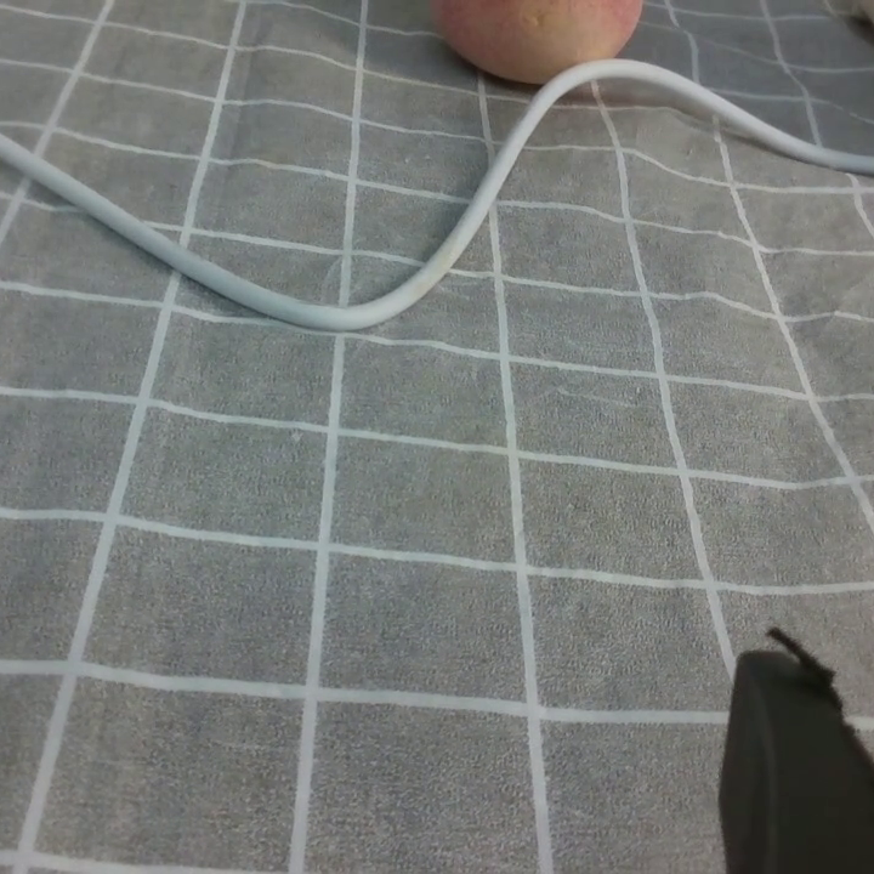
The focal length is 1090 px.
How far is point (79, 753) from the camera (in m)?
0.191
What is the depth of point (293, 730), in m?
0.204
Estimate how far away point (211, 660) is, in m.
0.209
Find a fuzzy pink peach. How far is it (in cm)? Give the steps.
Pixel: (522, 38)
Endpoints: (447, 41), (626, 41)
Apparent span = 626 - 447 = 179 px
Actual span ~ 6.6 cm
Distance from the camera = focal length * actual span / apparent span = 1090 * 6.6 / 179 = 40.2 cm
